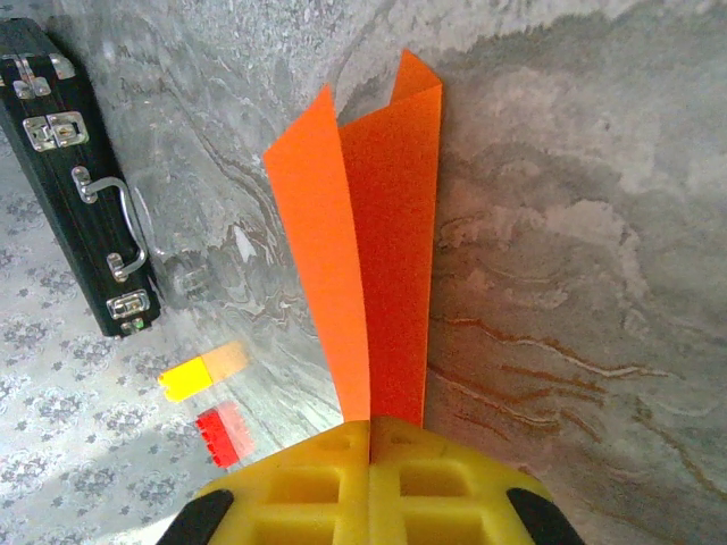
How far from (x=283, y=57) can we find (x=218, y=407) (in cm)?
43.8

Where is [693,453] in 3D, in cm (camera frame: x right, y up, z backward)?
(5.2, -2.9, -6.9)

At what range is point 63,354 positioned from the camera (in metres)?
0.624

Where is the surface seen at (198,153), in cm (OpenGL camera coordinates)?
(-8.0, 5.7, -21.1)

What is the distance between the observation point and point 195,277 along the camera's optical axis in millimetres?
322

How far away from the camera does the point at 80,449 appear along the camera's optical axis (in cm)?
61.4

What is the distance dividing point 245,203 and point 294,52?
82 millimetres

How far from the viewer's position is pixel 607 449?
0.083m

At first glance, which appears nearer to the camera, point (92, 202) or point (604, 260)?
point (604, 260)

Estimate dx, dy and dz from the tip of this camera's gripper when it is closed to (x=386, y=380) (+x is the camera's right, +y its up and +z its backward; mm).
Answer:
(4, 8, -20)

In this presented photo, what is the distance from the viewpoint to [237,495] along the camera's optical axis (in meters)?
0.063

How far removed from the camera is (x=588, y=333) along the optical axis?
3.01 inches

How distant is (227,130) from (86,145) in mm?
290

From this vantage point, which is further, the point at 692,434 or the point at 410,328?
the point at 410,328

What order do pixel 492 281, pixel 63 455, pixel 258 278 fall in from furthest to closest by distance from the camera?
pixel 63 455, pixel 258 278, pixel 492 281

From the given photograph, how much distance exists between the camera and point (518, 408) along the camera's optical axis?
9.8 cm

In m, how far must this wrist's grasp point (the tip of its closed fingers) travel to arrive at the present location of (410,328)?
0.028

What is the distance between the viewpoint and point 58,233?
408mm

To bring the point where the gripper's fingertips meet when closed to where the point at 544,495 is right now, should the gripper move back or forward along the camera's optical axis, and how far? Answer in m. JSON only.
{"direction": "back", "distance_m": 0.031}

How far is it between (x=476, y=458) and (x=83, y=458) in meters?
0.717

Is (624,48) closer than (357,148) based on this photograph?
Yes

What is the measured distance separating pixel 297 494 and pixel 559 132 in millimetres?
71

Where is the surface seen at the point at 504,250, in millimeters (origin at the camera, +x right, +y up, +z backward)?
(27, 4, -85)

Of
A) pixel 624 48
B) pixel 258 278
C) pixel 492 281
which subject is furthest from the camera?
pixel 258 278

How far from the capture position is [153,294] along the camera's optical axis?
0.500 metres

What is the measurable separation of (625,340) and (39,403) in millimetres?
740

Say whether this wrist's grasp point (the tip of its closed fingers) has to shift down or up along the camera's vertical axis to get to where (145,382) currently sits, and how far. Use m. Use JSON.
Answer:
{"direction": "down", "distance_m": 0.130}
